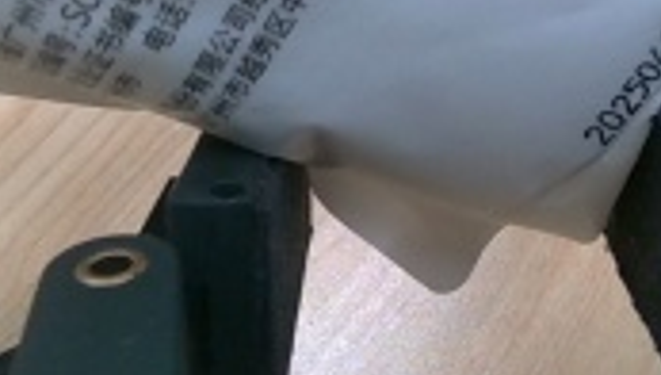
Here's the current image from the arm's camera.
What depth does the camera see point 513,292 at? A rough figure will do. Around 18cm
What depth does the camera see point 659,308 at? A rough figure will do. Around 9cm
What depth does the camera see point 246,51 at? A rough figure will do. Around 7cm
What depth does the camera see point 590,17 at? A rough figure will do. Around 8cm
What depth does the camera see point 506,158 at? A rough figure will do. Around 9cm
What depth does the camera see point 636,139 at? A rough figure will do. Around 8cm
